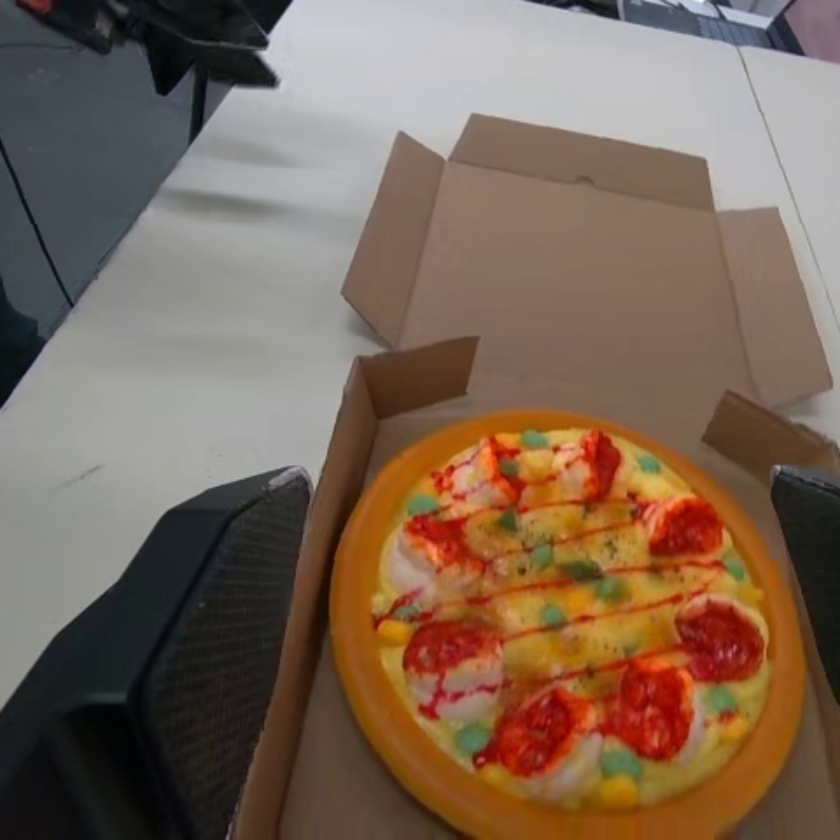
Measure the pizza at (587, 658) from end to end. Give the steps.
Actual size: about 14.0 cm
Opposite edges: (471, 447), (666, 799)
Apparent size = sqrt((666 - 471)^2 + (799 - 447)^2) = 402 px
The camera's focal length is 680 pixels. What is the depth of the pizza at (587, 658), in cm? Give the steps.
Distance = focal length * actual size / apparent size = 680 * 14.0 / 402 = 23.7 cm
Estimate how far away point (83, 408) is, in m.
0.287
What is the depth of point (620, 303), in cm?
37.1
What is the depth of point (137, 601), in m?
0.063
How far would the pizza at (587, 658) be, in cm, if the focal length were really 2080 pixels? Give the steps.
Distance = focal length * actual size / apparent size = 2080 * 14.0 / 402 = 72.4 cm
